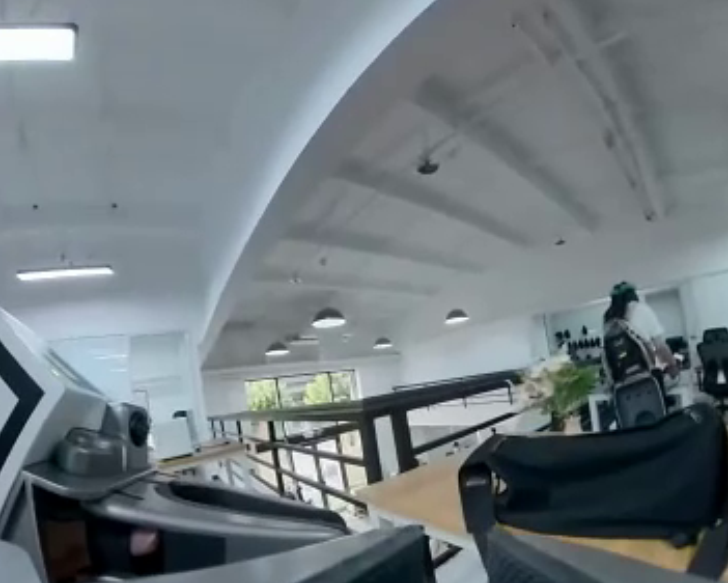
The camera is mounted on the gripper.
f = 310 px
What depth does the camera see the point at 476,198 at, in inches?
184.8in.
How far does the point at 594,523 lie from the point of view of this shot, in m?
0.283m.
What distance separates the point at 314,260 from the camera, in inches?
220.9in.
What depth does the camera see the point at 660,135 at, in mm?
2665mm.
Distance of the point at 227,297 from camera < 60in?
Nope.
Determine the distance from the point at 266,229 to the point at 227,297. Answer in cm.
142.0cm.
